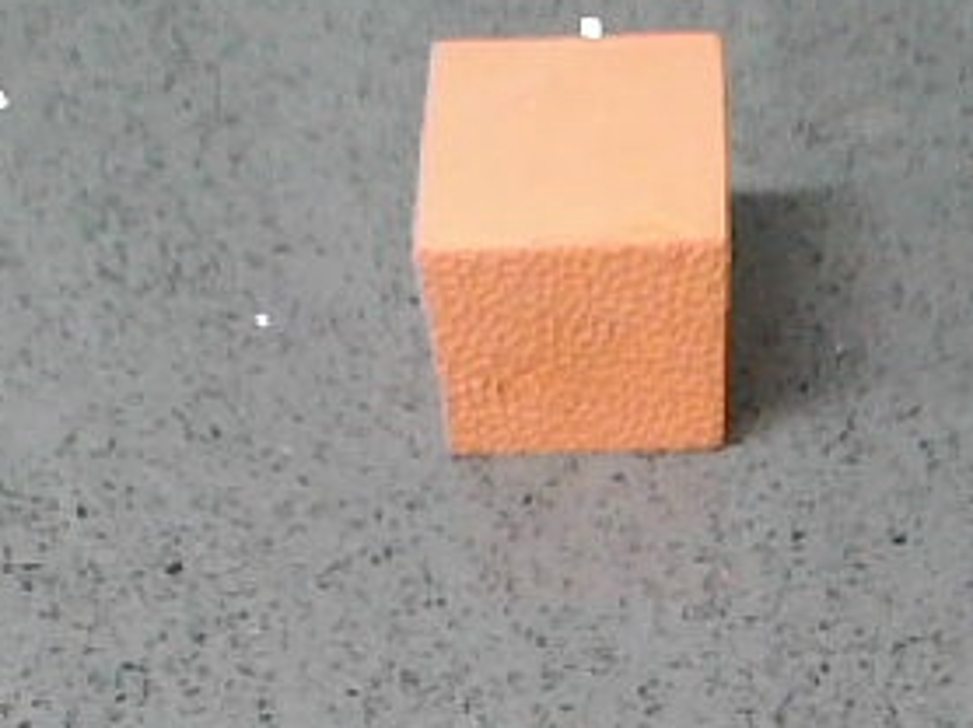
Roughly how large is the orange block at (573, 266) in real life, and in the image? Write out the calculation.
Real size ≈ 8.2 cm
Opposite edges: (569, 41), (577, 450)
Size in pixels = √((577 - 569)² + (450 - 41)²) = 409 px
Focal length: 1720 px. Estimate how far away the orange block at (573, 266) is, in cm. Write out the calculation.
Depth = focal length × real size / size in pixels = 1720 × 8.2 / 409 = 34.5 cm
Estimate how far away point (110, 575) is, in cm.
35.3
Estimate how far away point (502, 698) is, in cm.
33.2
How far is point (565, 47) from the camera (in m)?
0.35
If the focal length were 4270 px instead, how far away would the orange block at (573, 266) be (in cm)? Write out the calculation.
Depth = focal length × real size / size in pixels = 4270 × 8.2 / 409 = 85.6 cm
